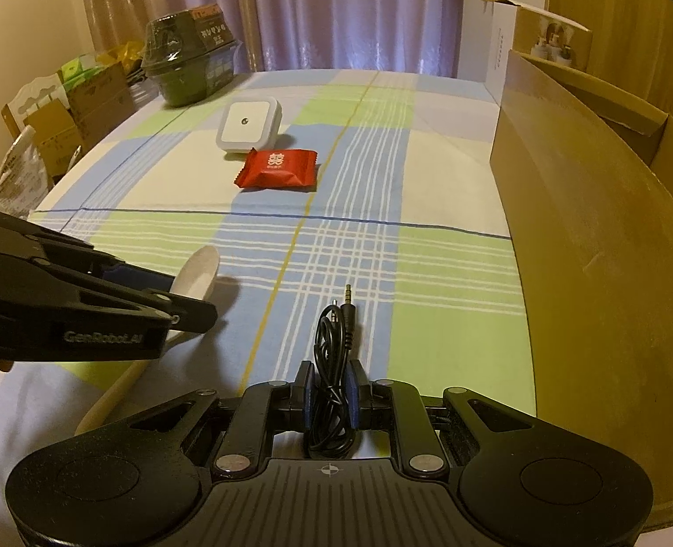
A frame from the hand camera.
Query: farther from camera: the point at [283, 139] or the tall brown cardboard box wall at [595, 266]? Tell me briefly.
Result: The point at [283, 139], by depth.
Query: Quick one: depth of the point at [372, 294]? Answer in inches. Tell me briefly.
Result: 8.1 in, roughly.
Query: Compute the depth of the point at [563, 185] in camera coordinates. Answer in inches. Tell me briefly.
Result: 5.6 in from the camera.
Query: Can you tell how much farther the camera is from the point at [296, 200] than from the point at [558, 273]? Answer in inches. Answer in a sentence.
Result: That's about 4.9 in.
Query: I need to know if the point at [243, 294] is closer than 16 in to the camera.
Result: yes
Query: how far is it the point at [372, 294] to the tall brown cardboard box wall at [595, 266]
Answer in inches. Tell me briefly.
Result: 5.2 in or so.
